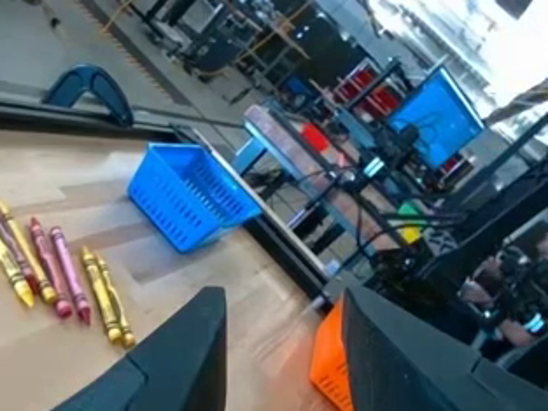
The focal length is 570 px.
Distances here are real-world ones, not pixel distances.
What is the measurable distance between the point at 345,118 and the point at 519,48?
2.158 meters

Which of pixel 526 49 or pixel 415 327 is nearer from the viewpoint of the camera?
pixel 415 327

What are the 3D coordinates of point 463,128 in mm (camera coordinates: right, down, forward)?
(838, -342, 2586)

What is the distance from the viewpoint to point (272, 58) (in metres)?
4.594

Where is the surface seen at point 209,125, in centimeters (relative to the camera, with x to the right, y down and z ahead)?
(-47.7, -58.3, 412.4)

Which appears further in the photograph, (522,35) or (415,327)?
(522,35)

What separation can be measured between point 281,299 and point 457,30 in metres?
4.139

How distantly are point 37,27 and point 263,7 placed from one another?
1.765 metres

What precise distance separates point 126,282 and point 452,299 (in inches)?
18.15

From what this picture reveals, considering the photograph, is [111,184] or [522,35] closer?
[111,184]

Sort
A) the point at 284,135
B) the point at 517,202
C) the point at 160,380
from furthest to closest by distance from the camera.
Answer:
the point at 284,135
the point at 517,202
the point at 160,380

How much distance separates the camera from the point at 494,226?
0.704 metres

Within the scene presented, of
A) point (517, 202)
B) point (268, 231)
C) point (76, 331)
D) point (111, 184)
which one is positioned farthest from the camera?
point (268, 231)

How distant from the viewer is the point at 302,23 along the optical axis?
4.478m

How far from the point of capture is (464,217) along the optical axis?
2.419 ft

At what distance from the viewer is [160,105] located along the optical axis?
154.86 inches

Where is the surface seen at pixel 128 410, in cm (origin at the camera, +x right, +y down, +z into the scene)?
(-1.5, 2.2, 5.9)

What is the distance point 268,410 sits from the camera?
0.466m

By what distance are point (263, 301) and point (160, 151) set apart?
0.204 metres

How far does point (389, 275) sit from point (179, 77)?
13.503ft

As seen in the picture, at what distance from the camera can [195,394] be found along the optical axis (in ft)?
0.213

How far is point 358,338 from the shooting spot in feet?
0.306

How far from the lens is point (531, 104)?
13.291 feet
